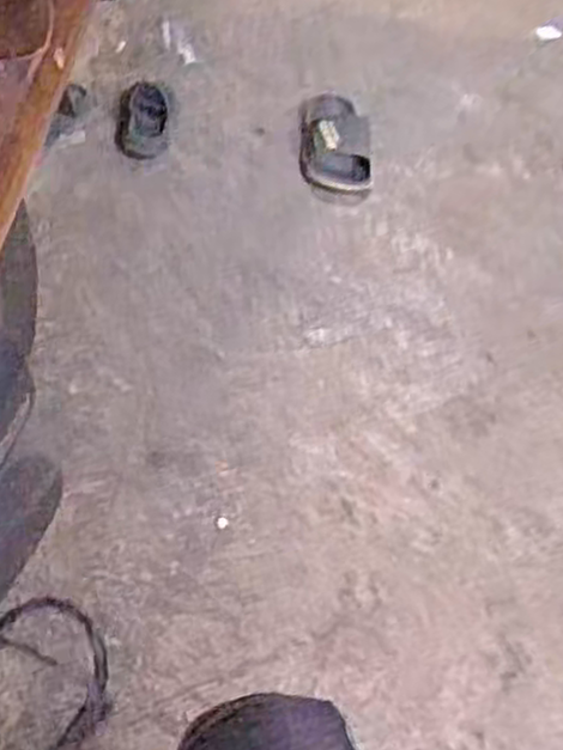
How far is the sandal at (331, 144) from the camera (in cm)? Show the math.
Opposite edges: (336, 93), (336, 194)
Physical span ~ 16.3 cm
Apparent span = 194 - 93 = 101 px
Focal length ~ 940 px
Distance = focal length * physical span / apparent span = 940 * 16.3 / 101 = 151.7 cm
